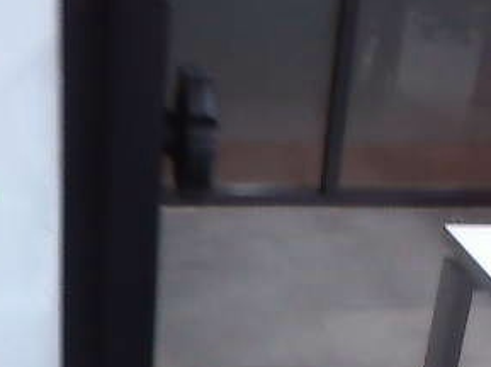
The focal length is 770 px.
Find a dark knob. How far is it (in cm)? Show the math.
Pixel: (191, 123)
Edges: (191, 194), (197, 71)
Size in pixels = sqrt((197 - 191)**2 + (194 - 71)**2) = 123 px
Physical size ~ 4.4 cm
Depth = focal length * physical size / size in pixels = 770 * 4.4 / 123 = 27.5 cm
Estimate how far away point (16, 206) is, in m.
0.288
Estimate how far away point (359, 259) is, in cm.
278.5
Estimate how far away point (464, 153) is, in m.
3.243
